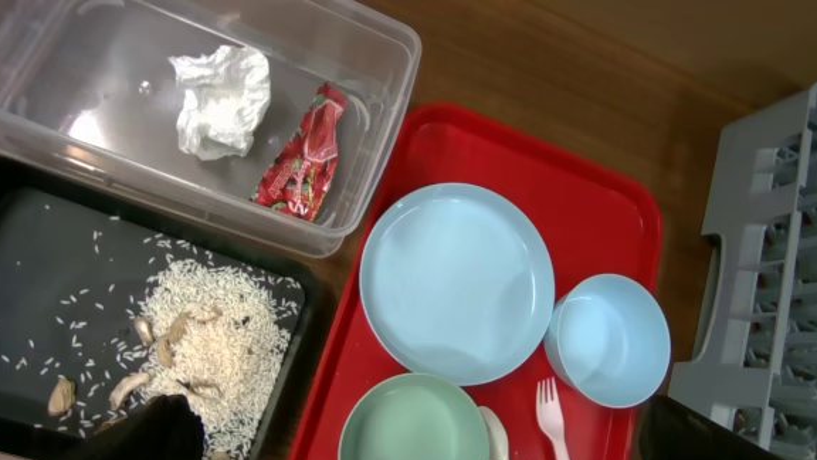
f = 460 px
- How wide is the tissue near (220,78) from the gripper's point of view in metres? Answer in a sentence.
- I'd estimate 0.072 m.
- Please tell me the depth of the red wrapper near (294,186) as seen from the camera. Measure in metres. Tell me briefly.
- 0.406 m, roughly.
